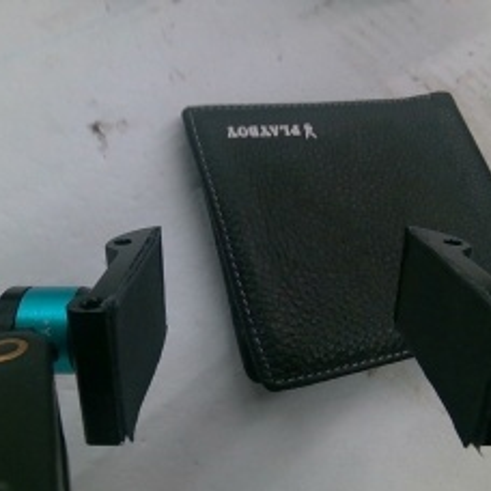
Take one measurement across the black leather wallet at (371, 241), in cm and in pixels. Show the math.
Real size ~ 9.2 cm
Edges: (338, 105), (400, 358)
Size in the image = sqrt((400 - 338)**2 + (358 - 105)**2) = 260 px
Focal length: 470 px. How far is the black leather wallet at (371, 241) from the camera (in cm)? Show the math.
Depth = focal length * real size / size in the image = 470 * 9.2 / 260 = 16.6 cm
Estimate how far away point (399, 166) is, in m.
0.168
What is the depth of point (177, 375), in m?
0.134
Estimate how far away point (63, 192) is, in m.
0.146
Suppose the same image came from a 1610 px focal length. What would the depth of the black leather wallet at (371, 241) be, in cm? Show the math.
Depth = focal length * real size / size in the image = 1610 * 9.2 / 260 = 57.0 cm
